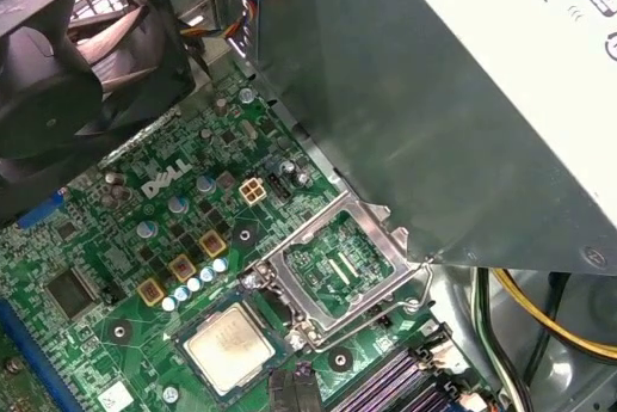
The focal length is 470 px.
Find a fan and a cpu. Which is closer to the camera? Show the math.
Fan: pixel (38, 56), depth ≈ 12.3 cm
Cpu: pixel (230, 346), depth ≈ 21.9 cm
Depths: 12.3 < 21.9
Closer: fan
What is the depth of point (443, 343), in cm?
21.5
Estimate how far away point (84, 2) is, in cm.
15.8
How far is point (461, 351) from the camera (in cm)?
21.8
